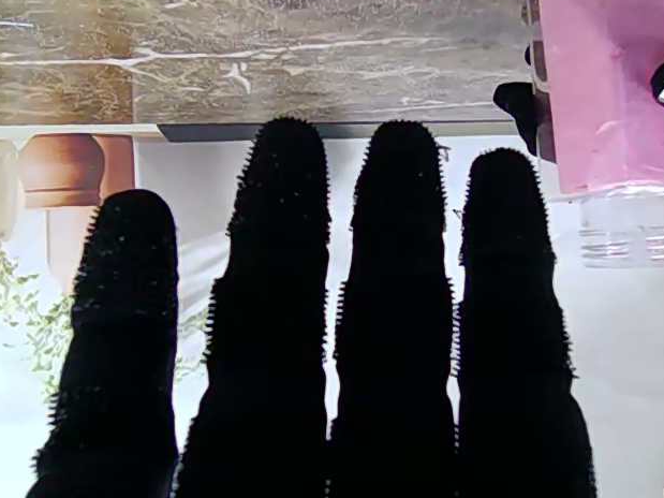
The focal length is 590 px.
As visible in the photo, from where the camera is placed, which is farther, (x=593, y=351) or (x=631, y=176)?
(x=593, y=351)

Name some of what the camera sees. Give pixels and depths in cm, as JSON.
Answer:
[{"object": "bottle", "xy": [631, 64], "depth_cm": 20.4}]

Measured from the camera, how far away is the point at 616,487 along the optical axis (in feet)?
2.17

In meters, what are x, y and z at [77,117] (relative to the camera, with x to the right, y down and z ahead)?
(-0.211, -0.111, 0.506)

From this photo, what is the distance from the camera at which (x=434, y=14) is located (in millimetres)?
295

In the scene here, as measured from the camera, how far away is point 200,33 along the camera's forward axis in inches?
12.62

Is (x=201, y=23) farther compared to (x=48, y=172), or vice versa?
(x=48, y=172)

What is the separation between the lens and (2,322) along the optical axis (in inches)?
23.62

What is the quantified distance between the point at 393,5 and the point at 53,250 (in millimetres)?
458

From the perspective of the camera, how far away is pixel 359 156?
650 mm

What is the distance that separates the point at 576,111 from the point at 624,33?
0.107 ft

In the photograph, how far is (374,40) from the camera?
13.19 inches

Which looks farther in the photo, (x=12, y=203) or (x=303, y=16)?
(x=12, y=203)

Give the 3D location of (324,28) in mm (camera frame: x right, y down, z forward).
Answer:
(-4, -121, 315)

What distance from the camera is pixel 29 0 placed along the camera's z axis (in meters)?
0.28

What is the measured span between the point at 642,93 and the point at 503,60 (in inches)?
7.28

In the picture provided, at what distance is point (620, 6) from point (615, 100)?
36 millimetres

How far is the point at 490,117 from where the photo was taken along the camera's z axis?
1.803 ft
